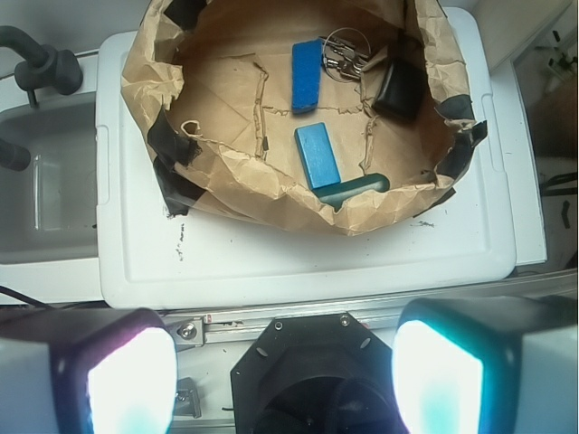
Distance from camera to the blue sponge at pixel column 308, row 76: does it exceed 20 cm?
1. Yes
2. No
1
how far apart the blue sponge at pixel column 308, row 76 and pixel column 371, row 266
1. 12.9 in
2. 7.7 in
2
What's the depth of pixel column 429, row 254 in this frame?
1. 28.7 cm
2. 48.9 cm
1
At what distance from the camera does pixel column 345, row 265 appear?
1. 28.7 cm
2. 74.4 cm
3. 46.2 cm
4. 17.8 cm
1
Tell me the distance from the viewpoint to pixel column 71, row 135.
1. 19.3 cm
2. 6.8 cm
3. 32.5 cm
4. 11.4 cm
3
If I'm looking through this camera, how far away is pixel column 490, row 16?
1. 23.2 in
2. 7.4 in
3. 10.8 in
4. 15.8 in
3
